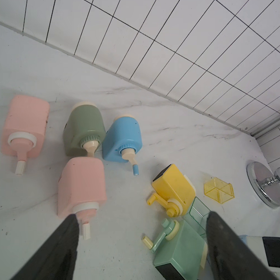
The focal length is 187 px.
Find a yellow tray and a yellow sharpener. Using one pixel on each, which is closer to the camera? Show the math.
Yellow tray: at (218, 190), depth ~ 46.6 cm
Yellow sharpener: at (173, 188), depth ~ 38.1 cm
Compare the depths: 38.1 < 46.6
Closer to the camera: yellow sharpener
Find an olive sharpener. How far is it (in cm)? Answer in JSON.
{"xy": [84, 129], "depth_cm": 30.6}
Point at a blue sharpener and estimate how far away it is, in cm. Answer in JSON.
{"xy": [123, 137], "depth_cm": 34.0}
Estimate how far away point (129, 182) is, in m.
0.39
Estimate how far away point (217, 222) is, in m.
0.08
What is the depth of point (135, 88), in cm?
58.8
